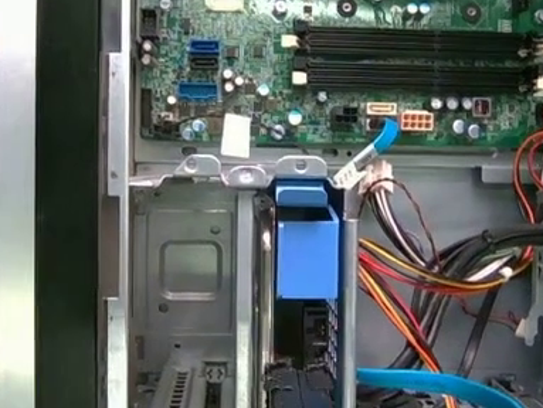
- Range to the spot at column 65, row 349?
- 6.7 in
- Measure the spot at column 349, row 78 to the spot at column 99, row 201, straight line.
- 7.7 in
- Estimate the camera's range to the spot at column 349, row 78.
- 12.7 in
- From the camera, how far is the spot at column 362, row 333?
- 13.9 in
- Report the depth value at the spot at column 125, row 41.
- 6.9 in
